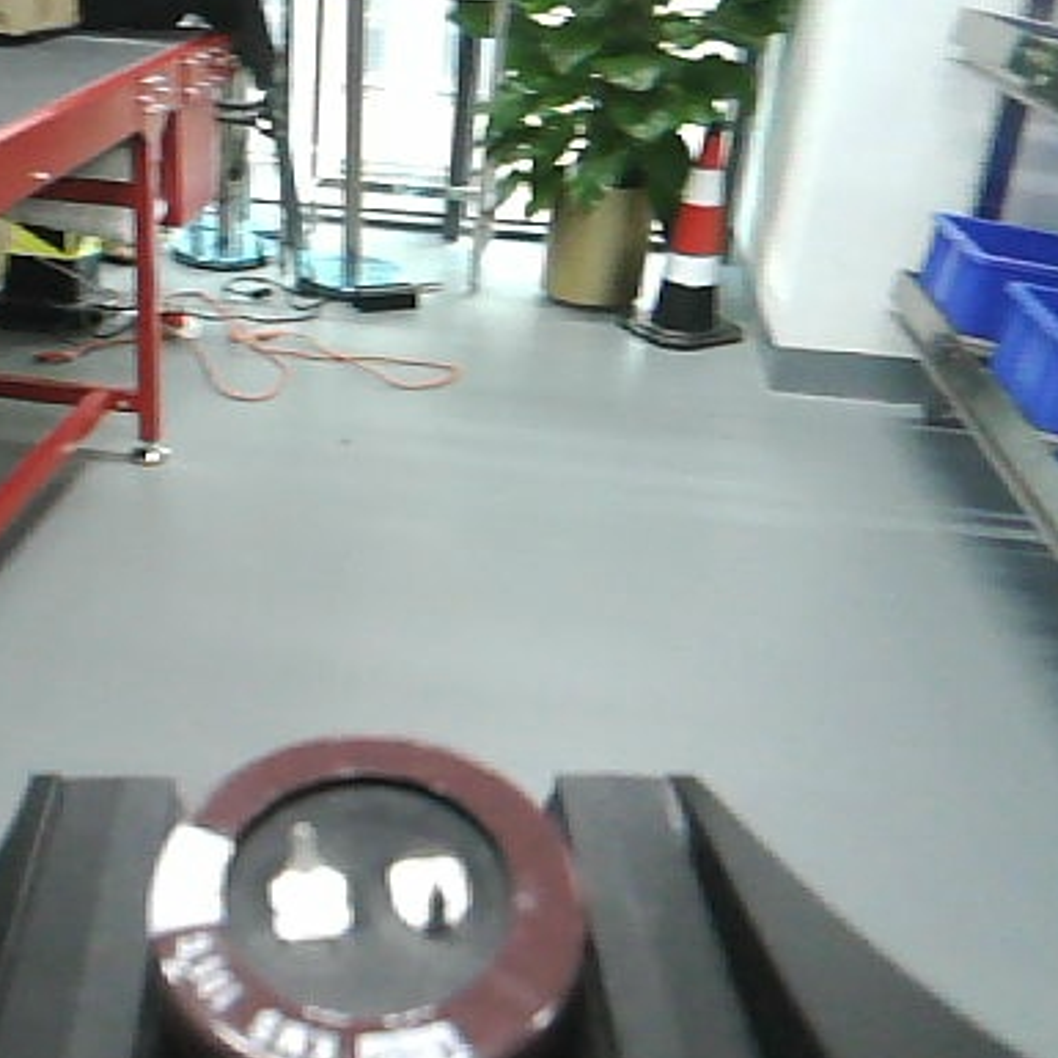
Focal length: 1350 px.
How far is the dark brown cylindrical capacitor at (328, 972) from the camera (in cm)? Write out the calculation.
True span ≈ 2.8 cm
Edge pixels: (149, 972), (583, 972)
Span in the image = 583 − 149 = 434 px
Depth = focal length × true span ÷ span in the image = 1350 × 2.8 ÷ 434 = 8.7 cm
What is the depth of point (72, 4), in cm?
259.1
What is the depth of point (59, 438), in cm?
243.0
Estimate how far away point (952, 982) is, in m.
1.552
